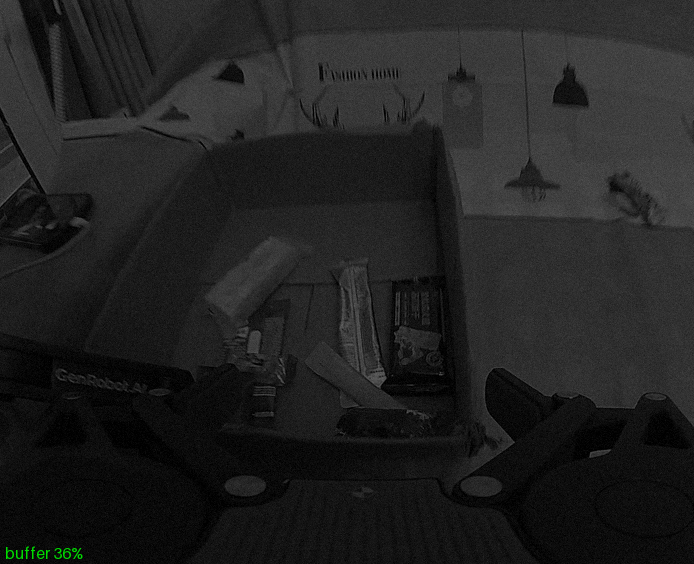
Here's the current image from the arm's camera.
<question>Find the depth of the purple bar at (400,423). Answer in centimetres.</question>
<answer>22.0 centimeters.</answer>
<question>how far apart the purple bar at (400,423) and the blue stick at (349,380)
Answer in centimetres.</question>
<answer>9.3 centimeters.</answer>
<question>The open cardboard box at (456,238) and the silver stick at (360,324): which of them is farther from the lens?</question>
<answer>The silver stick.</answer>
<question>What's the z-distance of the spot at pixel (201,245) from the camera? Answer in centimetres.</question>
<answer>43.7 centimeters.</answer>
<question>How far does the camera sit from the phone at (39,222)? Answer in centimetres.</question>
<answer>32.5 centimeters.</answer>
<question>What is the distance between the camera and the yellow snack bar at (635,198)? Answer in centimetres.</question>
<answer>43.2 centimeters.</answer>
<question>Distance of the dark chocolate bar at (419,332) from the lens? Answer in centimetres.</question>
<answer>32.6 centimeters.</answer>
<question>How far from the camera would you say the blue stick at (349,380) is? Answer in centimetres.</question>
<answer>30.8 centimeters.</answer>
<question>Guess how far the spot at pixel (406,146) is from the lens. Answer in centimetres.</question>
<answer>41.5 centimeters.</answer>
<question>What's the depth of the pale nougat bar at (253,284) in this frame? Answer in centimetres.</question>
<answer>37.4 centimeters.</answer>
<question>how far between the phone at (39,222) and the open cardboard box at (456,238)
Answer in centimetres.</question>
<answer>41.0 centimeters.</answer>
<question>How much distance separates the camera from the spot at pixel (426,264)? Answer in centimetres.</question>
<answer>39.6 centimeters.</answer>
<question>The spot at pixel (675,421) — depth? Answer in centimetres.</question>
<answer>6.5 centimeters.</answer>
